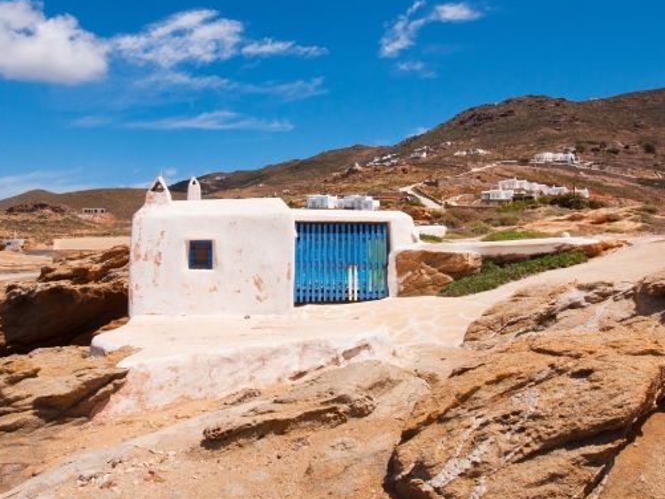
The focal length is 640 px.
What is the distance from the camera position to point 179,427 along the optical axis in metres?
7.40

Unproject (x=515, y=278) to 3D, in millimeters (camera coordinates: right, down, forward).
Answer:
(3805, 586, 14105)

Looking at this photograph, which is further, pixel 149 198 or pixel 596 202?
pixel 596 202

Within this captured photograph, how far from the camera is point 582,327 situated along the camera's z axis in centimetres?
848

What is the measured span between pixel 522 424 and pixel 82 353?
8253 millimetres

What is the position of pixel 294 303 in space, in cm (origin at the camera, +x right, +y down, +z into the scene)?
(-86, 114, 1372)

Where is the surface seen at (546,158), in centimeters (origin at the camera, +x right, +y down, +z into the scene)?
(2172, -944, 6862)

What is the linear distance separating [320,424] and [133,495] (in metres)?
1.92

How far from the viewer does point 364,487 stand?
204 inches

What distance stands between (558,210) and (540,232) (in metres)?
14.1

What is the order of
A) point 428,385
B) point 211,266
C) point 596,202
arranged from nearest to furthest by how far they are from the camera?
point 428,385 → point 211,266 → point 596,202

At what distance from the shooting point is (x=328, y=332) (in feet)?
34.7

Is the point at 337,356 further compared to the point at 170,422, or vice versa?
the point at 337,356

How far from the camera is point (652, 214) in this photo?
93.9 feet

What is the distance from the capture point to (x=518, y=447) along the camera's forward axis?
4.48 metres

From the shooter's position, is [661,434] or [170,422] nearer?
[661,434]

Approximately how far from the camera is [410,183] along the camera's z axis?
57035 mm

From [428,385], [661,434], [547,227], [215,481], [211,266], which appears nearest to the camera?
[661,434]

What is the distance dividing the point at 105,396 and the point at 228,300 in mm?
4531

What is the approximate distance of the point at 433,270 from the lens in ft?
47.4

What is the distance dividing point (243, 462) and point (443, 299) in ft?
25.1

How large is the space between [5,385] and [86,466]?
3.12 meters

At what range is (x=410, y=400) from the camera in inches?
271
